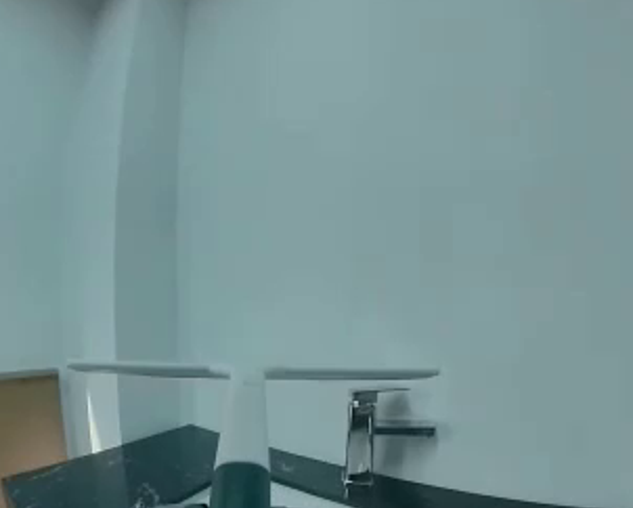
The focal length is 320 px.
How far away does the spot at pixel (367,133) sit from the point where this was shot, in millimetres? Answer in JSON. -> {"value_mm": 625}
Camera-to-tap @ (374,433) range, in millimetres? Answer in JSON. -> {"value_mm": 464}
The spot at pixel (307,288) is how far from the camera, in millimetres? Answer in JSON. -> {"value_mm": 625}
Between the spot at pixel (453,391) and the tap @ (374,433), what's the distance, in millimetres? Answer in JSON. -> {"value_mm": 147}
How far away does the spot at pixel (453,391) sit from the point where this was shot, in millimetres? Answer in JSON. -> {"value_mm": 471}
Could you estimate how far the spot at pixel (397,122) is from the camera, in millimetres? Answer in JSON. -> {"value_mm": 601}
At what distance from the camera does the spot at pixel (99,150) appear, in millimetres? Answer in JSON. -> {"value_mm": 754}
